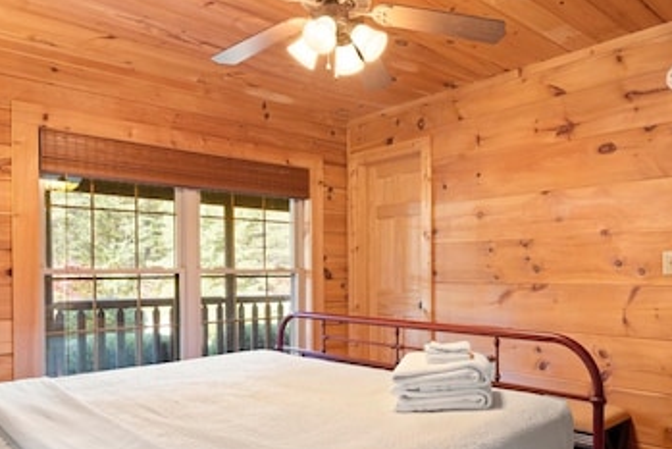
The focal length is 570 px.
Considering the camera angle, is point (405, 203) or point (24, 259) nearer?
point (24, 259)

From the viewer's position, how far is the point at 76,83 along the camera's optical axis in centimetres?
355

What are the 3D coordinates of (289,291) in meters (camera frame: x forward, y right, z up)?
(4.46, -0.33, -0.53)

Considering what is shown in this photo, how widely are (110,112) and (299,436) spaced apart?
2.68 metres

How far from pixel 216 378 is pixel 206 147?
1948 mm

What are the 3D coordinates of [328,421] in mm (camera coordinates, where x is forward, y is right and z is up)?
(1753, -19, -612)

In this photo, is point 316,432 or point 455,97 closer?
point 316,432

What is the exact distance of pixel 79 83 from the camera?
3.56m

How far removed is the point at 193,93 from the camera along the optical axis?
3928mm

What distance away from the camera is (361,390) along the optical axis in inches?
84.9

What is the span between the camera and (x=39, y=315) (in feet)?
11.1

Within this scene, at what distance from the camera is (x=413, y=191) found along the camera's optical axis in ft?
13.8

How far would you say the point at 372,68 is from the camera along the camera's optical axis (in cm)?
236

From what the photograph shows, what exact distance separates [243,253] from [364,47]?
242 centimetres

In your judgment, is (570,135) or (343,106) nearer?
(570,135)

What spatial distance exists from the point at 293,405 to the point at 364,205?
2.75m

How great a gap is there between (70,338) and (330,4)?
257 centimetres

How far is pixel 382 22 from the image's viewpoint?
2.06 metres

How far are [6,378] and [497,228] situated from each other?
2.86m

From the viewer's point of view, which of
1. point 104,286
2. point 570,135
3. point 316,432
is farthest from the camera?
point 104,286

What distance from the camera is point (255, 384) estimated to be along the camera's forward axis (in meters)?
2.33

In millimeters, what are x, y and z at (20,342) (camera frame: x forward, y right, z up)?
(3296, -1670, -646)

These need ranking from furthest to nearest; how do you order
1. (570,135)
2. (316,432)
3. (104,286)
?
(104,286) > (570,135) > (316,432)
